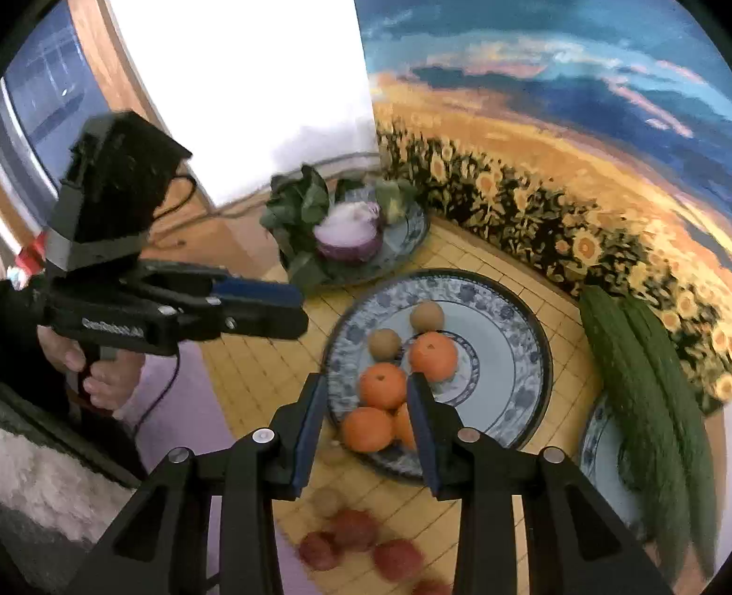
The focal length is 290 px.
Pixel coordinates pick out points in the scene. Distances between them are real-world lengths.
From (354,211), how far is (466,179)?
117 millimetres

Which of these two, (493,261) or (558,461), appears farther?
(493,261)

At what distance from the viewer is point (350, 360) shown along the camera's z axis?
22.7cm

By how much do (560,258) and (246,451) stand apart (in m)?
0.27

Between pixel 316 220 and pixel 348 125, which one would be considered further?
pixel 348 125

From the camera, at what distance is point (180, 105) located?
13.20 inches

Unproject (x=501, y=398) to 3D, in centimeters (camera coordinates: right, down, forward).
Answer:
(9.7, 7.2, 18.3)

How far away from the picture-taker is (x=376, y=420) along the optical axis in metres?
0.17

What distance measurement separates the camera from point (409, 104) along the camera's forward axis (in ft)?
0.83

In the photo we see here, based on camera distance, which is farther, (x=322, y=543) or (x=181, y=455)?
(x=322, y=543)

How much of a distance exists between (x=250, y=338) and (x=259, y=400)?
2.81 inches

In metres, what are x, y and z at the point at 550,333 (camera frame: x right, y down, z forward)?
(0.154, 0.029, 0.206)

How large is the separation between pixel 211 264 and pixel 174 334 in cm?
33.5

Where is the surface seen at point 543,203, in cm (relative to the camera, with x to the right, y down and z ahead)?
(14.9, -8.0, 20.2)

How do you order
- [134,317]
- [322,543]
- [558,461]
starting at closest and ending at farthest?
[558,461]
[134,317]
[322,543]

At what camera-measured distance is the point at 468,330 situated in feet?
0.73

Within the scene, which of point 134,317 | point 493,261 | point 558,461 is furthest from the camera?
point 493,261

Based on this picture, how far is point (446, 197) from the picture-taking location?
11.77 inches

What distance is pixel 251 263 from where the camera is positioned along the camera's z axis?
1.183 ft

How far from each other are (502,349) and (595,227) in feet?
0.41

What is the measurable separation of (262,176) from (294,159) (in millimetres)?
72

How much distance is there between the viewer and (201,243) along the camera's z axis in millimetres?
444

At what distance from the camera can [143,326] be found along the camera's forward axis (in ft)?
0.29
